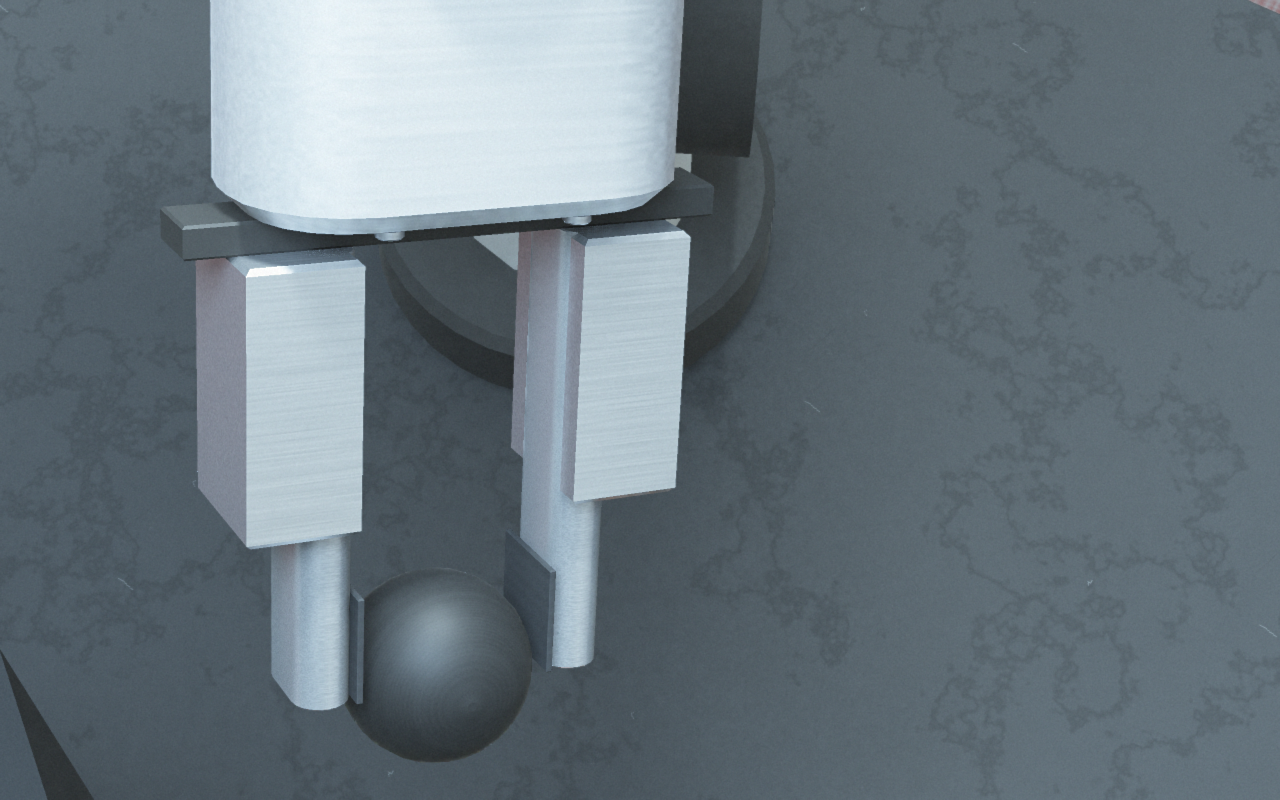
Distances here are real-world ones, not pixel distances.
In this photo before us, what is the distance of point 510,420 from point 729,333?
0.281 ft

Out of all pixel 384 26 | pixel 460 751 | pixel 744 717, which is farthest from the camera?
pixel 744 717

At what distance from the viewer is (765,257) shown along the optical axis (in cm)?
89.5

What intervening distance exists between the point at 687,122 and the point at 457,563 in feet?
0.64

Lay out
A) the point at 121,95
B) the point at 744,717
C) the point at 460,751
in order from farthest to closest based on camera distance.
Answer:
the point at 121,95 > the point at 744,717 > the point at 460,751

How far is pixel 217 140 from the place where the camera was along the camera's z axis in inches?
16.19

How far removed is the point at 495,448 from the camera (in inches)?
34.50

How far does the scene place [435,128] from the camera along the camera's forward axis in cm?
40.1

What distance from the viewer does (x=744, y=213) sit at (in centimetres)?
87.9

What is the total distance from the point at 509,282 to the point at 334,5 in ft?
1.57

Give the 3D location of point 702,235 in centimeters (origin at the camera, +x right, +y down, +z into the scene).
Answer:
(2.2, -5.8, 87.5)

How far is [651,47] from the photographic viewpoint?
41.5cm

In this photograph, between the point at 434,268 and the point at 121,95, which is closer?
the point at 434,268

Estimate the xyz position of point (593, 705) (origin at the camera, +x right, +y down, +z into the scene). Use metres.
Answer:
(-0.016, 0.102, 0.835)

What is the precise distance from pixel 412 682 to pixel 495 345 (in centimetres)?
42.0

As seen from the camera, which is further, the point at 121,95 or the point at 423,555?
the point at 121,95

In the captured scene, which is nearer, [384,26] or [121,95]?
[384,26]

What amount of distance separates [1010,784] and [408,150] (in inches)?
19.03

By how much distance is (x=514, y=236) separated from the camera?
0.85 m

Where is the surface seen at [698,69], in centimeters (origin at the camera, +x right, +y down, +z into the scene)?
(1.7, -9.7, 72.9)

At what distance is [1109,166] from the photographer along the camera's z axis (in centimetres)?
93.0

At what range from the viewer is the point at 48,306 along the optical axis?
0.90 m

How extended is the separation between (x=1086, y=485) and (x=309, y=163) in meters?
0.52
